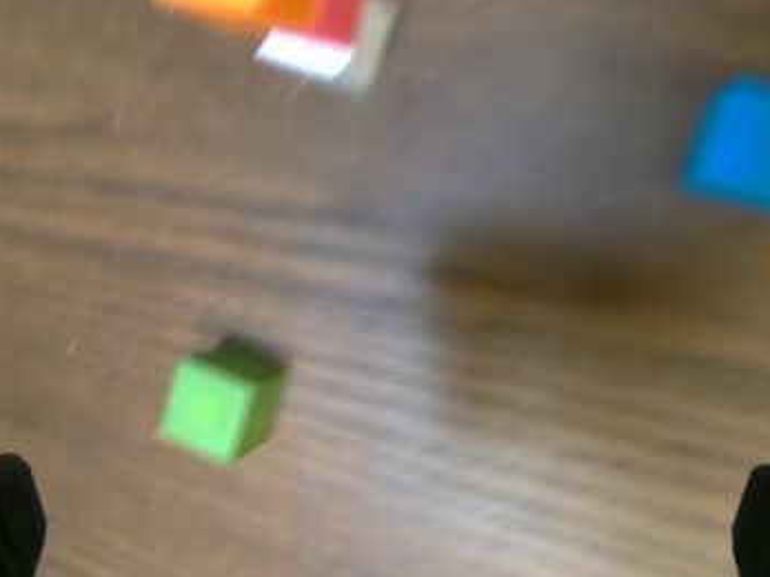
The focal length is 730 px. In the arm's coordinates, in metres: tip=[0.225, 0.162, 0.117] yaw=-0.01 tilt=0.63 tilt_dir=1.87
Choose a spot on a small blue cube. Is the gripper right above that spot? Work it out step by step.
Small blue cube: pixel (762, 143)
Spot straight below the gripper: (514, 369)
Gap right in the image ~ 0.064 m
Gap up in the image ~ 0.062 m
Image right, in the arm's axes = (cos(yaw), sin(yaw)) = (cos(-0.01), sin(-0.01)) = (1.000, -0.010)
Image up, in the arm's axes = (-sin(yaw), cos(yaw)) = (0.010, 1.000)
Move = gap right * image right + gap up * image up = 0.064 * (1.000, -0.010) + 0.062 * (0.010, 1.000) = (0.065, 0.061) m
New position = tip + move = (0.225, 0.162) + (0.065, 0.061) = (0.290, 0.223) m
Length of the move = sqrt(0.065**2 + 0.061**2) = 0.089 m
Lined up (within 0.02 m)? 0.089 >= 0.02, so no
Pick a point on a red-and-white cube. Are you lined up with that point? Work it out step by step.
Red-and-white cube: pixel (340, 7)
Spot straight below the gripper: (514, 369)
Gap right in the image ~ -0.043 m
Gap up in the image ~ 0.105 m
Image right, in the arm's axes = (cos(yaw), sin(yaw)) = (cos(-0.01), sin(-0.01)) = (1.000, -0.010)
Image up, in the arm's axes = (-sin(yaw), cos(yaw)) = (0.010, 1.000)
Move = gap right * image right + gap up * image up = -0.043 * (1.000, -0.010) + 0.105 * (0.010, 1.000) = (-0.042, 0.105) m
New position = tip + move = (0.225, 0.162) + (-0.042, 0.105) = (0.183, 0.267) m
Length of the move = sqrt((-0.042)**2 + 0.105**2) = 0.113 m
Lined up (within 0.02 m)? 0.113 >= 0.02, so no
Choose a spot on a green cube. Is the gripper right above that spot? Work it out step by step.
Green cube: pixel (223, 405)
Spot straight below the gripper: (514, 369)
Gap right in the image ~ -0.091 m
Gap up in the image ~ -0.012 m
Image right, in the arm's axes = (cos(yaw), sin(yaw)) = (cos(-0.01), sin(-0.01)) = (1.000, -0.010)
Image up, in the arm's axes = (-sin(yaw), cos(yaw)) = (0.010, 1.000)
Move = gap right * image right + gap up * image up = -0.091 * (1.000, -0.010) + (-0.012) * (0.010, 1.000) = (-0.091, -0.011) m
New position = tip + move = (0.225, 0.162) + (-0.091, -0.011) = (0.134, 0.151) m
Length of the move = sqrt((-0.091)**2 + (-0.011)**2) = 0.092 m
Lined up (within 0.02 m)? 0.092 >= 0.02, so no
